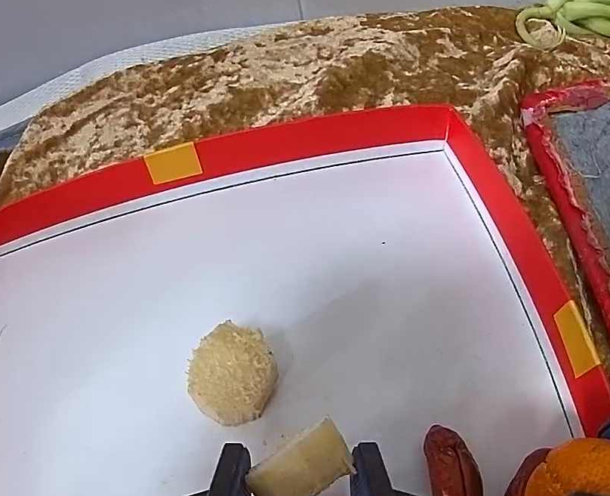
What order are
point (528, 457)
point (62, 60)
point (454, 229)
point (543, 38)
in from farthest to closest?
point (62, 60) → point (543, 38) → point (454, 229) → point (528, 457)

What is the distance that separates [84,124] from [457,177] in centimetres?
22.3

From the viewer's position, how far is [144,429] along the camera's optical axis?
0.152 metres

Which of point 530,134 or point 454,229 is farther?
point 530,134

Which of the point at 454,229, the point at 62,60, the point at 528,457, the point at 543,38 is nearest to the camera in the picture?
the point at 528,457

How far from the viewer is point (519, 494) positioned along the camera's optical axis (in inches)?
4.56

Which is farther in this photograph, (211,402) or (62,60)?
(62,60)

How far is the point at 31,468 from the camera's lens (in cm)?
14.5

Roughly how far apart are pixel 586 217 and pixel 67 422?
0.237 metres

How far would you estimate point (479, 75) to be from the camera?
0.852ft

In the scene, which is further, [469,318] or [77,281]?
[77,281]

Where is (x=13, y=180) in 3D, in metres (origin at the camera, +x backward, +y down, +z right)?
(-0.240, -0.048, -0.173)

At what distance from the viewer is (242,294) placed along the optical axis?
0.184 m

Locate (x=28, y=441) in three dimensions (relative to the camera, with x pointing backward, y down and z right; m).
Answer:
(-0.153, 0.074, -0.114)

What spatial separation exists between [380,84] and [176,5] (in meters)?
0.175

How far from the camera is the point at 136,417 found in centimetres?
15.6

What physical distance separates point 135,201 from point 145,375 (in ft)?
0.309

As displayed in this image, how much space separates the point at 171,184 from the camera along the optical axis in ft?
0.721

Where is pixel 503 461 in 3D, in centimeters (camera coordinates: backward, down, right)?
(-13.2, 6.8, 6.7)

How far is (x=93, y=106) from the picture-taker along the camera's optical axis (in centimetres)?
27.6

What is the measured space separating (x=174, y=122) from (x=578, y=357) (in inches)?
9.20

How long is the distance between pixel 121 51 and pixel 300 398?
0.305 metres

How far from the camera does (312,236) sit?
7.81 inches
